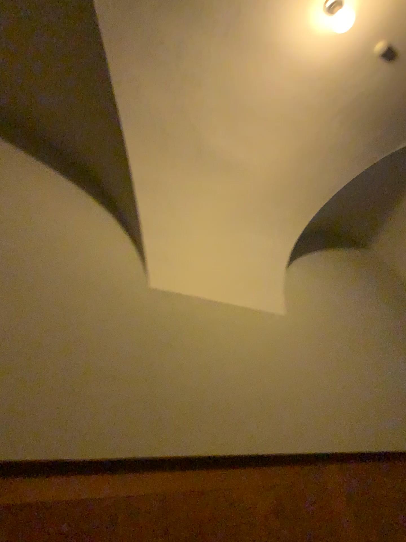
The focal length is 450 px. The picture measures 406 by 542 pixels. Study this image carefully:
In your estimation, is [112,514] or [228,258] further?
[228,258]

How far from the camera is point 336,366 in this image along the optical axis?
383cm

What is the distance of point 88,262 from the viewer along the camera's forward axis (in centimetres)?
292

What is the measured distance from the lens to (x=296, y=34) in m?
3.15

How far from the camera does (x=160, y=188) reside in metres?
3.34

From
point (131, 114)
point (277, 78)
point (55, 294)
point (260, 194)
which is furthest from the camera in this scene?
point (260, 194)

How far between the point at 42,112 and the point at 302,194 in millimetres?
2234

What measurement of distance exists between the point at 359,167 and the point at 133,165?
2183mm

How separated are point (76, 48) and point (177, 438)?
2.46 metres

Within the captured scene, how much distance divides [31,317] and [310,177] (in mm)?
2649

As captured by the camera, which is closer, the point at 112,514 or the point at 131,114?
the point at 112,514

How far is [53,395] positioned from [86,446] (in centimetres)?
31

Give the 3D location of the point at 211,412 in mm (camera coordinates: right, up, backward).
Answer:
(59, -920, -2832)

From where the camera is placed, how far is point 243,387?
3098 millimetres

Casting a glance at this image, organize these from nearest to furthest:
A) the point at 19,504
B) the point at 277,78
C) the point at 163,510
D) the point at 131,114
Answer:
the point at 19,504 < the point at 163,510 < the point at 131,114 < the point at 277,78

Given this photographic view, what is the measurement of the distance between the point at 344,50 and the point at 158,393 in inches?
108

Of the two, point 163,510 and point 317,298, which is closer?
point 163,510

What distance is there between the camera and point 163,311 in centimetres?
306

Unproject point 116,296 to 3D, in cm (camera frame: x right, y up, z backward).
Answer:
(-55, -20, -290)

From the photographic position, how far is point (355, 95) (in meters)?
3.63

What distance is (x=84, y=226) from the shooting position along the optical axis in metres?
3.08

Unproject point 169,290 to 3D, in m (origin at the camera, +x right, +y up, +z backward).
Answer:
(-0.23, -0.17, -3.19)

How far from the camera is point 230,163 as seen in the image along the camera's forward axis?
358 centimetres
